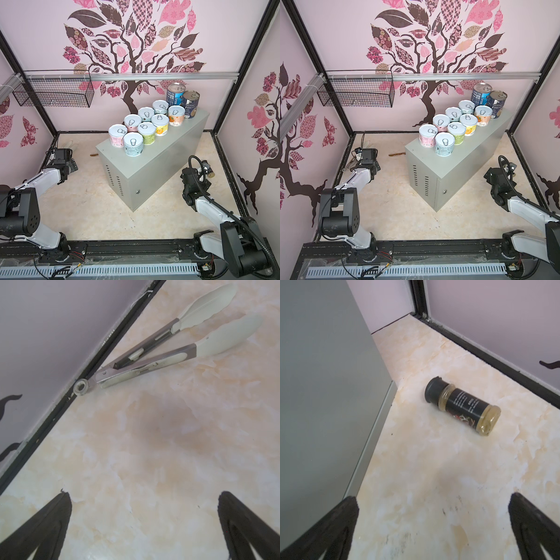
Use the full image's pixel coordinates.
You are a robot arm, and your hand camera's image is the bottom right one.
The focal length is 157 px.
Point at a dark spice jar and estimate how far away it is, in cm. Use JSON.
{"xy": [463, 408], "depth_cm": 20.7}
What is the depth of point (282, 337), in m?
0.113
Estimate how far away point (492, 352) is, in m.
0.370
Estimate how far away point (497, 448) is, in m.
0.206
